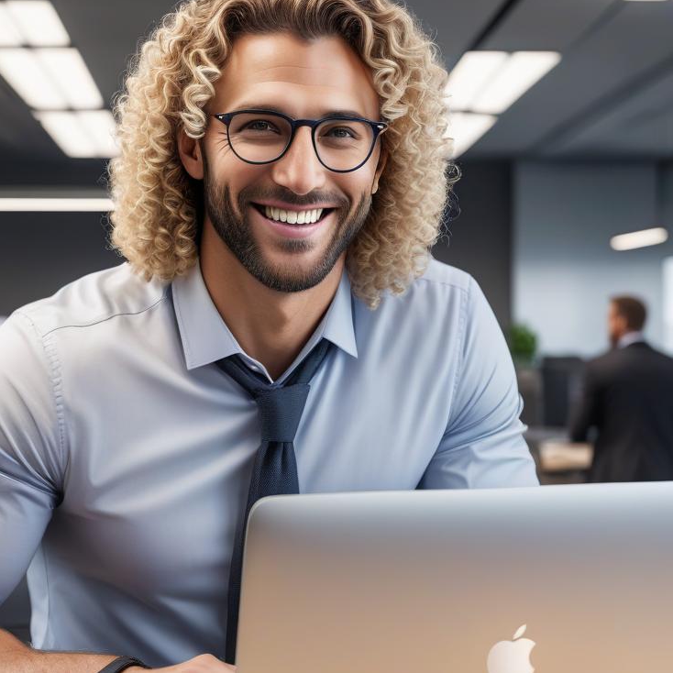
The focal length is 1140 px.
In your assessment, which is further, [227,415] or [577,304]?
[577,304]

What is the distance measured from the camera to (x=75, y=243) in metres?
11.7

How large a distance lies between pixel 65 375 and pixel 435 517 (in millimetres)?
674

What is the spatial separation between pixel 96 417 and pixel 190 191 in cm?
42

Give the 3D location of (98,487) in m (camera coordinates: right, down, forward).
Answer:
(-0.29, 0.18, 1.38)

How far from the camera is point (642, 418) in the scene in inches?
222

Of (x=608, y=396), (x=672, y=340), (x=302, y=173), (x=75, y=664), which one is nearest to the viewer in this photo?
(x=75, y=664)

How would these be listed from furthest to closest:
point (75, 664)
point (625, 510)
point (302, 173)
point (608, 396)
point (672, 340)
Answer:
point (672, 340)
point (608, 396)
point (302, 173)
point (75, 664)
point (625, 510)

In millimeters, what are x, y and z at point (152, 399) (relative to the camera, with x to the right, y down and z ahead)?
(-233, 80, 1445)

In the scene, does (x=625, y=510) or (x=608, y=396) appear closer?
(x=625, y=510)

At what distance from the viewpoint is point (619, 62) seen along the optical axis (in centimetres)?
799

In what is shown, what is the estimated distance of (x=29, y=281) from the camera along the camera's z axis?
38.3 feet

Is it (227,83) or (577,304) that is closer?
(227,83)

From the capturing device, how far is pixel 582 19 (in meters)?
6.75

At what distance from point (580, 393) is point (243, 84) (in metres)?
4.70

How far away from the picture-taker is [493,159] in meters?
11.9

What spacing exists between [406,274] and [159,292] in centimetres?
36

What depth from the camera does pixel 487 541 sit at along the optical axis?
89 cm

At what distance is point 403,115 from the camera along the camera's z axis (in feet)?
5.44

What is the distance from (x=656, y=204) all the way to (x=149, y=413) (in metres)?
11.1

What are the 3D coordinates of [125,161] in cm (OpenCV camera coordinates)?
(-32, -26, 173)

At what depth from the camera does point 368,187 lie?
151 centimetres

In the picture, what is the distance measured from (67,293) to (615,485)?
2.80 feet
